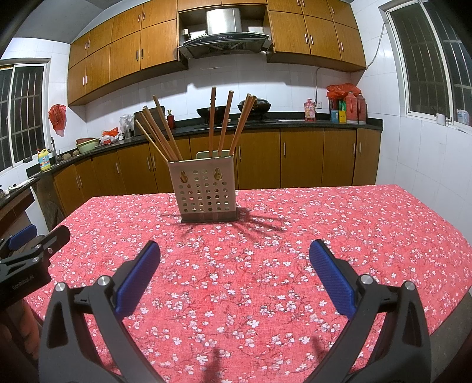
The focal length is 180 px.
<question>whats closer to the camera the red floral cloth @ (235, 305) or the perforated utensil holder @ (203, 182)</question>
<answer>the red floral cloth</answer>
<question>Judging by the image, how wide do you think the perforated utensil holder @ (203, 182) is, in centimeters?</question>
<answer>12.7 cm</answer>
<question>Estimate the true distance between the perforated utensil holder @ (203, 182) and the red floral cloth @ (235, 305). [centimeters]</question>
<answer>23.4 cm</answer>
